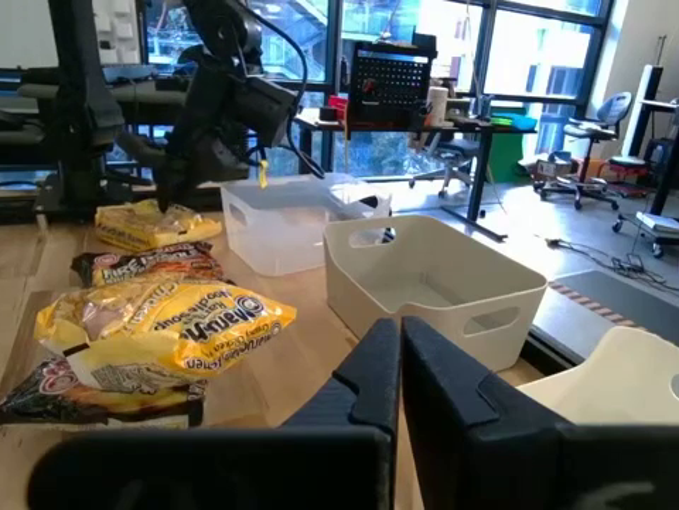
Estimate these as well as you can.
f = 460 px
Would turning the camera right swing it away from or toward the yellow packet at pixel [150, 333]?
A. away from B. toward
A.
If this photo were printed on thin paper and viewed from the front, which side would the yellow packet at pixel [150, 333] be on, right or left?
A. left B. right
A.
